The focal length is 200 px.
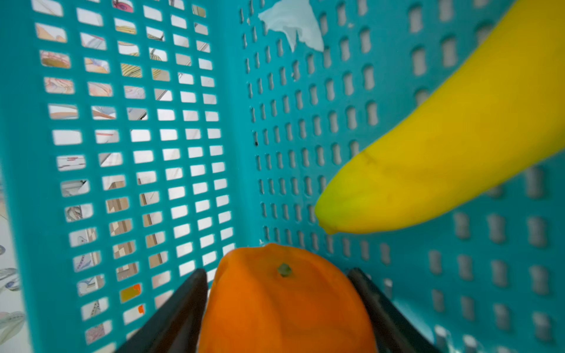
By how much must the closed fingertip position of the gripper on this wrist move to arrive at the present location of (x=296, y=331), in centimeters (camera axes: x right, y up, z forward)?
(0.8, 0.3, -3.3)

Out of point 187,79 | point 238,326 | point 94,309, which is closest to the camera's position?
point 238,326

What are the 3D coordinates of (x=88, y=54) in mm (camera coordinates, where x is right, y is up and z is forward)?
(-86, 48, 90)

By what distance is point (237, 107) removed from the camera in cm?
13.5

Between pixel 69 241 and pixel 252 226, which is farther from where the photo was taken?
pixel 252 226

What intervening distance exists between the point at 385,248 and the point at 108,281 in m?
0.129

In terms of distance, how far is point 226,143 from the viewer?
0.134 metres

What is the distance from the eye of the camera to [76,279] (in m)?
0.086

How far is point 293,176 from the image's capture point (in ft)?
0.374

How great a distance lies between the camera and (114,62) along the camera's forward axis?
9.7 cm

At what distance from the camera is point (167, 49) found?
0.112 metres

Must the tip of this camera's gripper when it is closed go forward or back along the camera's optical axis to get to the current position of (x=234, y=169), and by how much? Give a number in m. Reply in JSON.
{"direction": "forward", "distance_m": 0.043}

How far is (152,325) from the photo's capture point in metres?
0.064

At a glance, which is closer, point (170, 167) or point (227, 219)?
point (170, 167)

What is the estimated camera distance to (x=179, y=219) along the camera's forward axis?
114 millimetres

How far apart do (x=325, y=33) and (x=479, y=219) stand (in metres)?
0.093

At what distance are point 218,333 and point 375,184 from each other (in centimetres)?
7.1

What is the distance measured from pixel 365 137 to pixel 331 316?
67mm

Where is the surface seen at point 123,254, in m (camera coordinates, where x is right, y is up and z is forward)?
(-0.076, -0.041, 0.099)

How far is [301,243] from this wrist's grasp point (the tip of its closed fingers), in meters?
0.029

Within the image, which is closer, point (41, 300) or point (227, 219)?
point (41, 300)

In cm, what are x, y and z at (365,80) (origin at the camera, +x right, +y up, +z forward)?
(3.9, 3.5, 8.6)

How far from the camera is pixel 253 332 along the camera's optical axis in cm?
6.2

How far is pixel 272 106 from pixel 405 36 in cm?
6.8

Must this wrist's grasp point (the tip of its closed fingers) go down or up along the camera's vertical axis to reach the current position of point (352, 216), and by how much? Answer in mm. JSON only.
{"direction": "up", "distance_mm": 33}

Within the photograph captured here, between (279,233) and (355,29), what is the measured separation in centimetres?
10.9

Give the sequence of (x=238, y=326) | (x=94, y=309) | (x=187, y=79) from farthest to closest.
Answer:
(x=187, y=79)
(x=94, y=309)
(x=238, y=326)
